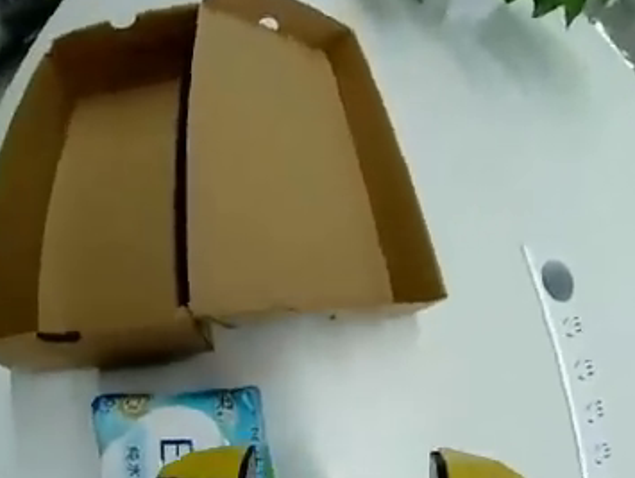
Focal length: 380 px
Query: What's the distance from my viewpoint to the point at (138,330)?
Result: The depth is 169 millimetres.
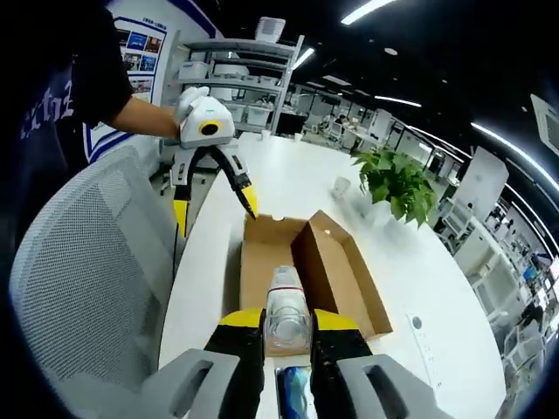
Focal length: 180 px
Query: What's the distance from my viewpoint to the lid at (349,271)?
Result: The depth is 439 millimetres.
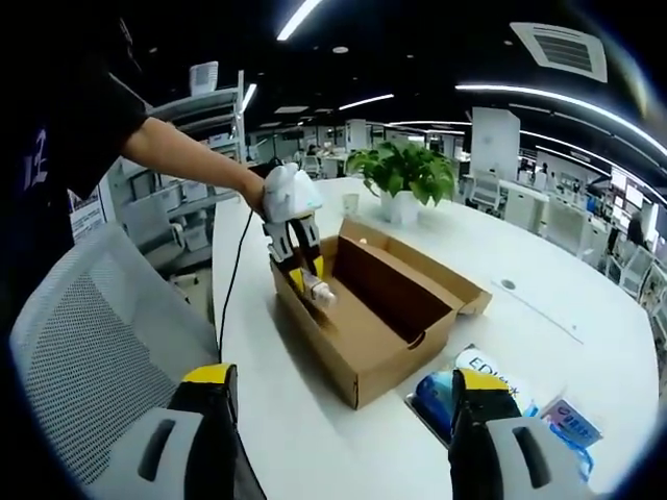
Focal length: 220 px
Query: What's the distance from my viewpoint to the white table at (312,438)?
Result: The depth is 195 millimetres.
